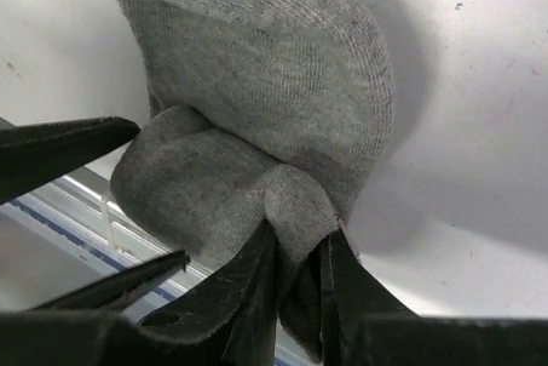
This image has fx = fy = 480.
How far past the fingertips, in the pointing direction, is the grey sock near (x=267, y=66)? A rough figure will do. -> Close to 2 cm.
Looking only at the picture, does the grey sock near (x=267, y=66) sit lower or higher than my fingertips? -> The grey sock near (x=267, y=66) is higher in the picture.
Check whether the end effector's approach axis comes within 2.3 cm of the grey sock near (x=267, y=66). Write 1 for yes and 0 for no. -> 0
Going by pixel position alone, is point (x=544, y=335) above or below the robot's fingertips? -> Point (x=544, y=335) appears below the robot's fingertips in the shot.
